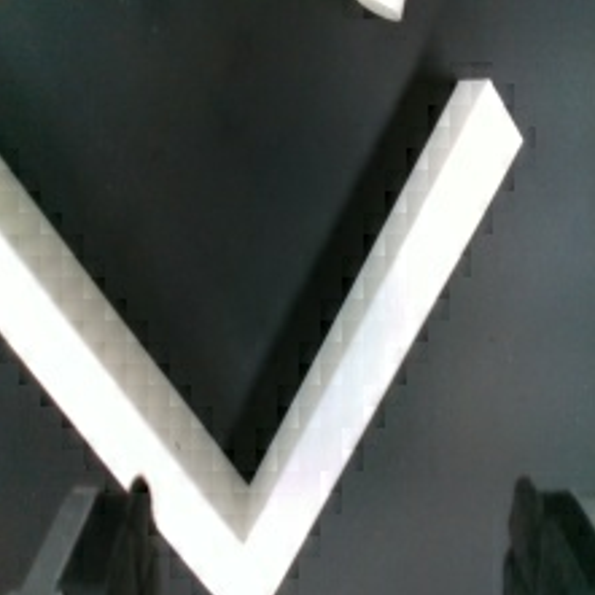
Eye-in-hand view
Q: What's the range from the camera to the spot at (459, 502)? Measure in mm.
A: 226mm.
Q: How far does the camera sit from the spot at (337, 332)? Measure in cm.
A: The camera is 19.8cm from the spot at (337, 332).
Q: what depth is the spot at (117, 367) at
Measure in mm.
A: About 185mm.
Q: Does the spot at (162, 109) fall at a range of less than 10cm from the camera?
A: No.
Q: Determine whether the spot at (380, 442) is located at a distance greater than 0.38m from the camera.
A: No.
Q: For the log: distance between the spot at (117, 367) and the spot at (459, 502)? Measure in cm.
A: About 17.4cm.
